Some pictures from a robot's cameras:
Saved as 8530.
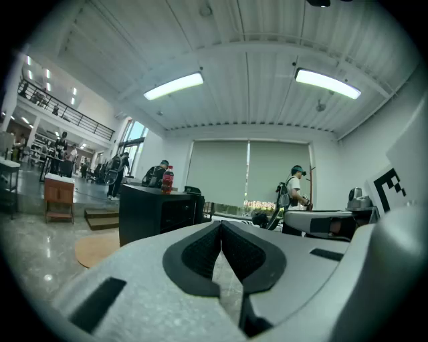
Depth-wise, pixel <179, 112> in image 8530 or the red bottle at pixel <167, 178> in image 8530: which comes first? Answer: the red bottle at pixel <167, 178> in image 8530
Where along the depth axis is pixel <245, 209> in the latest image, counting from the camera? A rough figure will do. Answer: 256 centimetres
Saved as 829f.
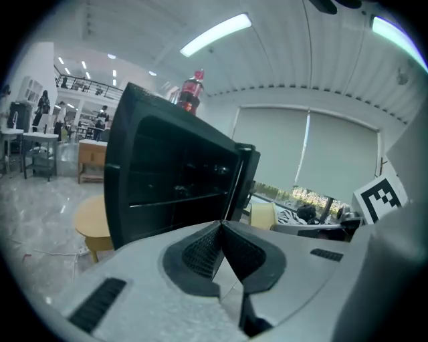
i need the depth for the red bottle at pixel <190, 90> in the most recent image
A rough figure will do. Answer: 20 centimetres
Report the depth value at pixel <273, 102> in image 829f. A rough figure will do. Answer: 182 centimetres
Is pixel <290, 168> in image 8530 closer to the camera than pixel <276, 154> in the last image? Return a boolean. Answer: false
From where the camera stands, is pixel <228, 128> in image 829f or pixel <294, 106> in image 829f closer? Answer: pixel <294, 106> in image 829f
